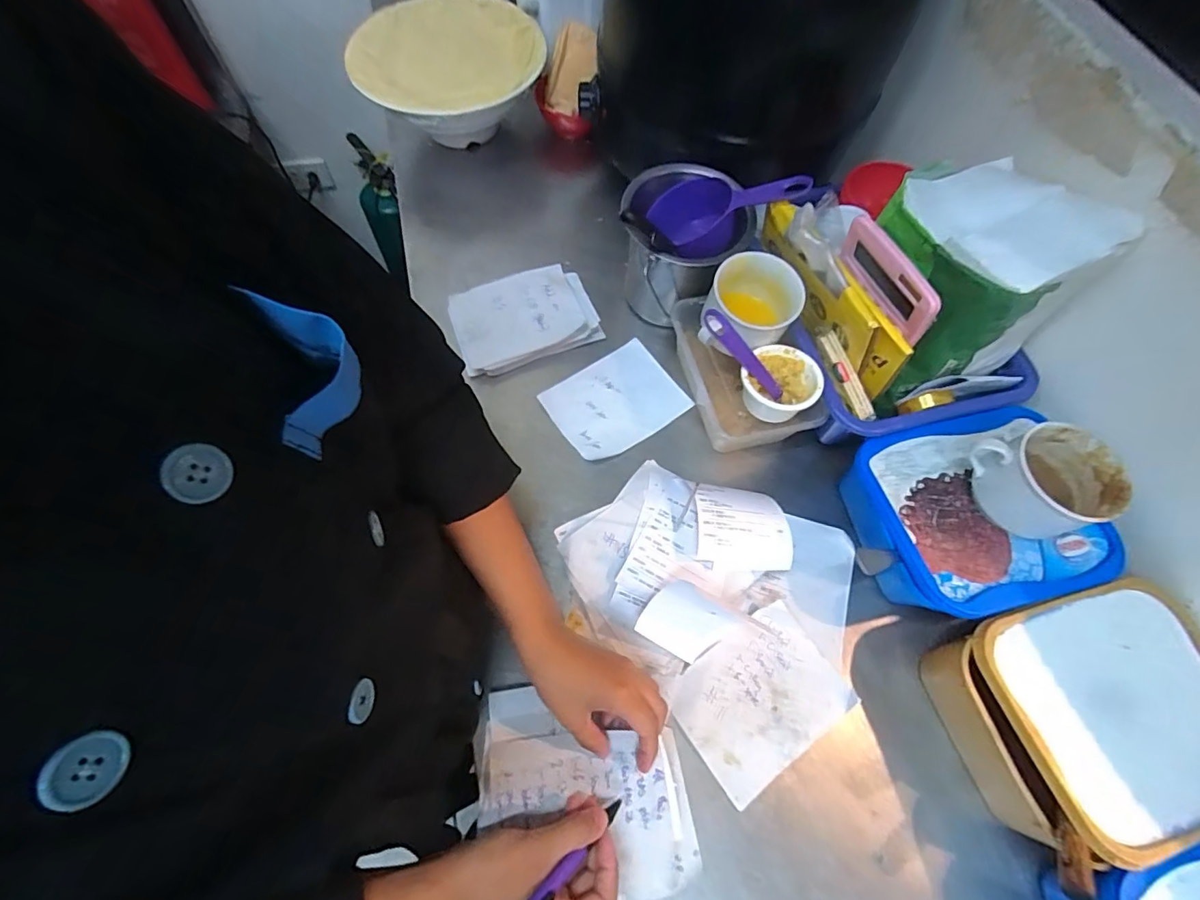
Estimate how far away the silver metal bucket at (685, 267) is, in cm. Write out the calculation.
Edges: (667, 164), (667, 328)
True span ~ 18.3 cm
Span in the image = 328 - 164 = 164 px
Focal length ~ 510 px
Depth = focal length * true span / span in the image = 510 * 18.3 / 164 = 56.9 cm
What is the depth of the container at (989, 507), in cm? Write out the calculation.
Edges: (840, 493), (1132, 493)
True span ~ 27.6 cm
Span in the image = 1132 - 840 = 292 px
Depth = focal length * true span / span in the image = 510 * 27.6 / 292 = 48.2 cm
